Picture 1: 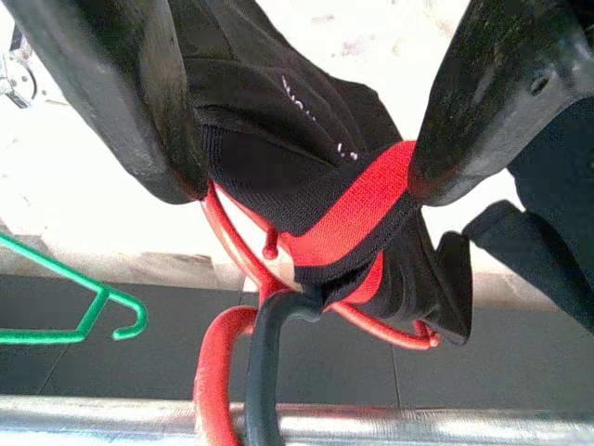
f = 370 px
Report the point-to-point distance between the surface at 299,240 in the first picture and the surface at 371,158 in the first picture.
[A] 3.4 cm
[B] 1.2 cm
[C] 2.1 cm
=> A
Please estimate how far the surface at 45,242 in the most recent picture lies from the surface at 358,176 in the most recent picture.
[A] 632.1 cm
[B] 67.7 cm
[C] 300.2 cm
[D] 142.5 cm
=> D
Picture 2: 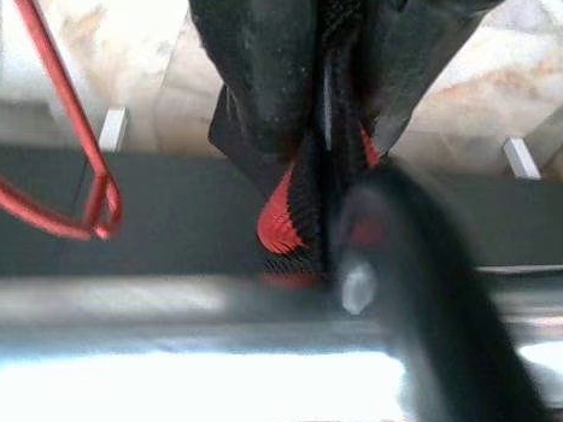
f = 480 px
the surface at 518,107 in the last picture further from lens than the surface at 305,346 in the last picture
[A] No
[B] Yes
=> B
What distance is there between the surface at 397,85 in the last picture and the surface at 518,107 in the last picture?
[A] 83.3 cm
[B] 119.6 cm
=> B
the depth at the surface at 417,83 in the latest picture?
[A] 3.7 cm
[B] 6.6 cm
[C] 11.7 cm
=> B
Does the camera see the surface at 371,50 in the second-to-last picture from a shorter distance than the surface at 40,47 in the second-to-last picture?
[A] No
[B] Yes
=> A
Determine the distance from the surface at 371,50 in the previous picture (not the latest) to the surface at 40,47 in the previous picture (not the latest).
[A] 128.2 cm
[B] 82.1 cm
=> B
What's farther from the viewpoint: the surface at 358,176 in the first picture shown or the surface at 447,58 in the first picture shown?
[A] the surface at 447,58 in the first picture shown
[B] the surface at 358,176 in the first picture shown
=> B
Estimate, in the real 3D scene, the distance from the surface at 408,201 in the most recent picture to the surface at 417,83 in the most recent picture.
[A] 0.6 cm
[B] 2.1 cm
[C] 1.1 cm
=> B
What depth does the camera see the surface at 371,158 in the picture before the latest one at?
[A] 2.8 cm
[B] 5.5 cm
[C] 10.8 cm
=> C
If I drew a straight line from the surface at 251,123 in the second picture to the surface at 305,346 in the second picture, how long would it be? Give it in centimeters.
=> 3.2 cm.
